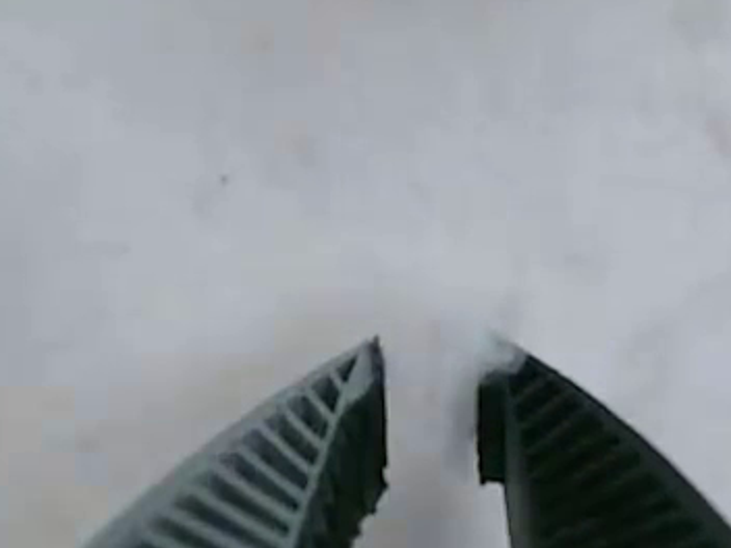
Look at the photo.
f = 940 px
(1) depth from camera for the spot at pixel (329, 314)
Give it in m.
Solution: Depth: 0.15m.
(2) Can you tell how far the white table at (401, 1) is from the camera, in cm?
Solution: 15cm from the camera.
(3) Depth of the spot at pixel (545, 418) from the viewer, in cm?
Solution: Somewhere near 12cm.
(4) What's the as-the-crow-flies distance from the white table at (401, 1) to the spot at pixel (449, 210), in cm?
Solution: Around 3cm.
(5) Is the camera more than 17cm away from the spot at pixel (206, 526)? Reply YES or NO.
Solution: NO
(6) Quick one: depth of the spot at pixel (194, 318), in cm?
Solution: It's about 16cm away.
